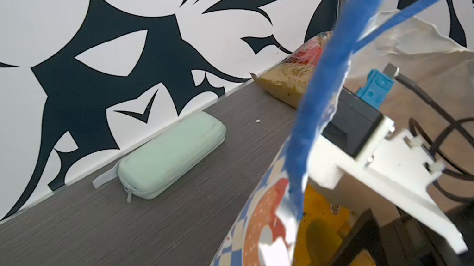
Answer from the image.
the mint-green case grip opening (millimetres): 76
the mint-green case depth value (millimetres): 477
